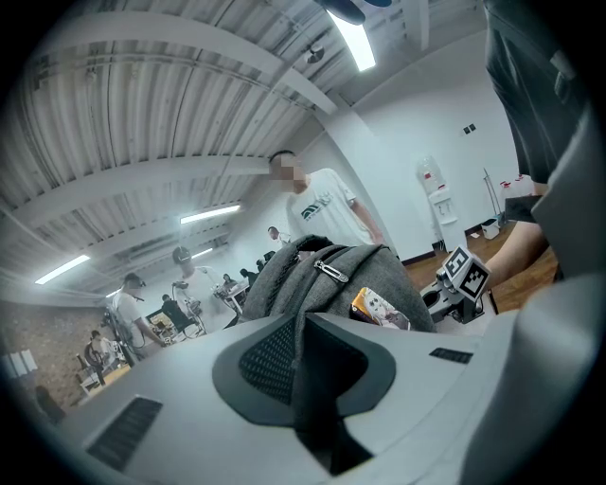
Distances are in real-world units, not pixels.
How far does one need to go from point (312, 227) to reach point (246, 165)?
216.0 centimetres

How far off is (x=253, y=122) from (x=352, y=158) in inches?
64.08

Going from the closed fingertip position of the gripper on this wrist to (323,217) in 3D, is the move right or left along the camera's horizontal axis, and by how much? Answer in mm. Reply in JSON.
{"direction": "right", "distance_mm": 131}

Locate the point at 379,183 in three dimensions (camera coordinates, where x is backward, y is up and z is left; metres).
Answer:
(-1.944, 0.868, -1.200)

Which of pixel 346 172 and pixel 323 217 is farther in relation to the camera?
pixel 346 172

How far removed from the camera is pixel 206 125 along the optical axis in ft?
4.363

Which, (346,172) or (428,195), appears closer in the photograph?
(428,195)

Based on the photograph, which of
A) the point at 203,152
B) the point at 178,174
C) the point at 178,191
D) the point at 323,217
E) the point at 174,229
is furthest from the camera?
the point at 174,229

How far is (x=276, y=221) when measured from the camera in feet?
11.609

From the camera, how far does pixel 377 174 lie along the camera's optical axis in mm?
1918

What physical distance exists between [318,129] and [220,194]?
2.569 meters

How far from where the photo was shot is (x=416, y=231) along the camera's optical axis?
6.170 ft

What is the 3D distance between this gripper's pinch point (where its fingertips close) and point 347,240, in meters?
0.751

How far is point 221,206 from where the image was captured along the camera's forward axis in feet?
11.446

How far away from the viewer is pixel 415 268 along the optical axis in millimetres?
1859

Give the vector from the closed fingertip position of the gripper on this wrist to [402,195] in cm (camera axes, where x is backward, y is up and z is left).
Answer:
(-172.3, 72.1, -152.6)

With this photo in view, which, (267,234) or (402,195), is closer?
(402,195)

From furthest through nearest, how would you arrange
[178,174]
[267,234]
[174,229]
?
1. [267,234]
2. [174,229]
3. [178,174]

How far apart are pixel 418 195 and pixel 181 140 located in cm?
334.2

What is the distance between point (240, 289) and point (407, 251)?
3.737 metres

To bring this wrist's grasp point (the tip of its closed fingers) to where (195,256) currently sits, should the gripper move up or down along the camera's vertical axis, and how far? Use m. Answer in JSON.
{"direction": "down", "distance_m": 0.488}

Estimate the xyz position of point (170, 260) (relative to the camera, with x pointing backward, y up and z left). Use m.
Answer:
(-3.579, -0.631, 4.076)

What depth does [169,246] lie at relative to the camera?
9.779 ft

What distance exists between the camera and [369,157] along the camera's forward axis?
188.1 centimetres

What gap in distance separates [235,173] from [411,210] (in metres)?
2.924

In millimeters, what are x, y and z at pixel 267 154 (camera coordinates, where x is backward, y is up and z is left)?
(-2711, 1790, 693)

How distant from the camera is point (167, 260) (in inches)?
137.32
